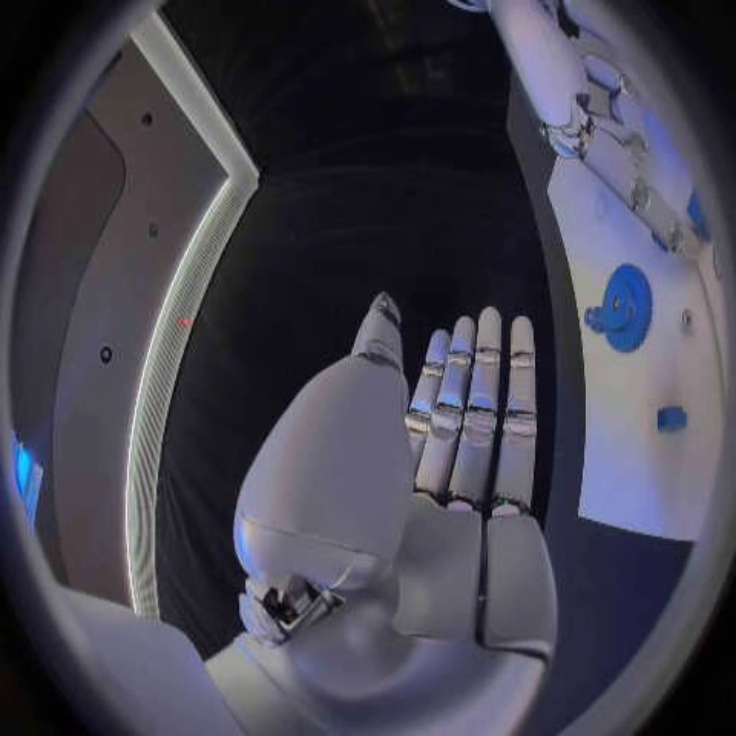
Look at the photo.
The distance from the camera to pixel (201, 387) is 25.3 inches.
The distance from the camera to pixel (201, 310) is 30.0 inches.
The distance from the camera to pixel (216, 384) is 24.4 inches.
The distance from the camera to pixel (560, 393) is 8.1 inches.
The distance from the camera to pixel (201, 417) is 24.6 inches.
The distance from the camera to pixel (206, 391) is 24.8 inches.
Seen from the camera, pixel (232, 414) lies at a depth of 24.4 inches.
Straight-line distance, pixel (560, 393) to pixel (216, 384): 35.0 inches.
